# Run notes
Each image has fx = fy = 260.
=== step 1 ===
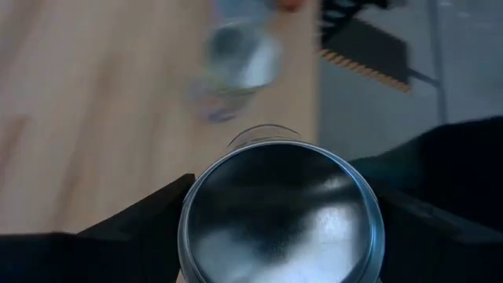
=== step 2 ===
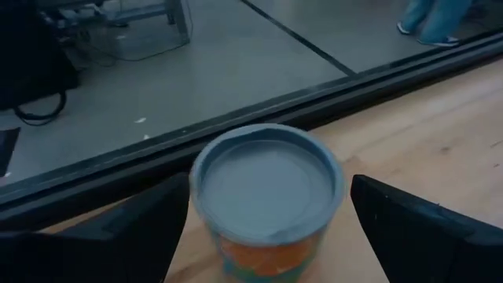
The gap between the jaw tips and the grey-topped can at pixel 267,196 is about 0.6 centimetres.
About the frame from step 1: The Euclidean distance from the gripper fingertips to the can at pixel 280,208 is 2.2 centimetres.
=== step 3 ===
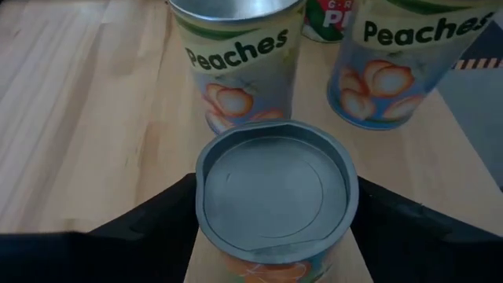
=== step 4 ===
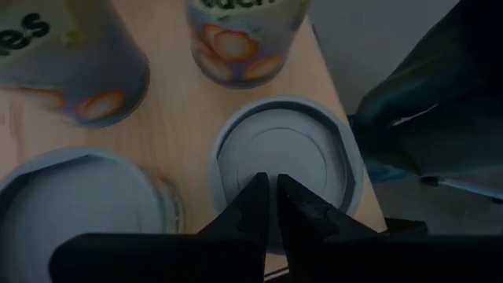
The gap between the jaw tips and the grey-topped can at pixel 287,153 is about 2.3 centimetres.
